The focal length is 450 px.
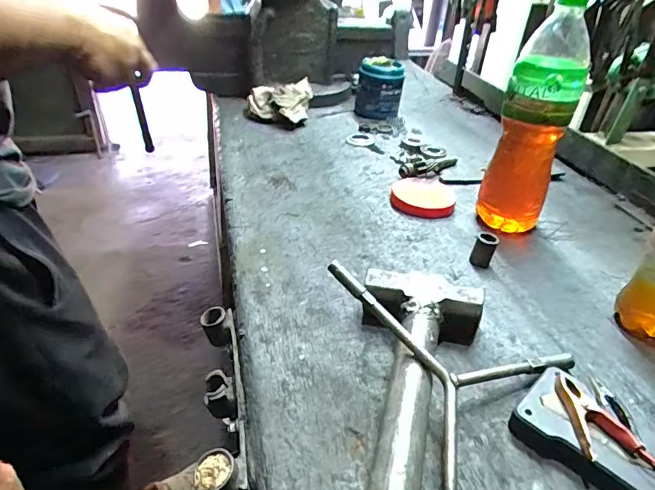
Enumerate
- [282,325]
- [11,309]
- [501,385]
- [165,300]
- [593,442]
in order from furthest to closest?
[165,300]
[11,309]
[282,325]
[501,385]
[593,442]

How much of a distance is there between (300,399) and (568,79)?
425 millimetres

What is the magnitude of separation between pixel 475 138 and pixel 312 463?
0.75 m

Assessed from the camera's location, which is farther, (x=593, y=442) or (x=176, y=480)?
(x=176, y=480)

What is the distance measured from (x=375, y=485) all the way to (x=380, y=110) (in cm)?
78.4

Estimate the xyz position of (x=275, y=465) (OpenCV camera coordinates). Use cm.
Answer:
(-3.6, 15.2, 31.1)

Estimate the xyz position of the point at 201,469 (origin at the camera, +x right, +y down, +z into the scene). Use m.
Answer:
(-0.086, 0.153, 0.307)

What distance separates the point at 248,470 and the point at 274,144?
0.62m

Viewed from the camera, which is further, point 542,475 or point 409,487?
point 542,475

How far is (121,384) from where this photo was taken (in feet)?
2.35

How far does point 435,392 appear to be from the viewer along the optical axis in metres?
0.38

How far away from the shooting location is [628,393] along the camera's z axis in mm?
381

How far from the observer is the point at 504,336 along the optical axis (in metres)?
0.43

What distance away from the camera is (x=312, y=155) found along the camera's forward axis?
783 millimetres

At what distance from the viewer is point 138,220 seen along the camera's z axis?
86.48 inches

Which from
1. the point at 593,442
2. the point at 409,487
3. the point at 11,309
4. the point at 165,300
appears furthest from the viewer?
the point at 165,300

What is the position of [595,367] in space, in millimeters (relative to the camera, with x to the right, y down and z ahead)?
(241, 110, 404)

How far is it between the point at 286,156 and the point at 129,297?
1246 millimetres

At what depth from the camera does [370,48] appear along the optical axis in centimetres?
100.4

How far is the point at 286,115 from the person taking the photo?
2.880 feet

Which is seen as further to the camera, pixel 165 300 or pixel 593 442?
pixel 165 300

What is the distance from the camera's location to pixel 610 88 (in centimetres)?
104.0

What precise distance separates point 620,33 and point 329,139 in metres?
0.46
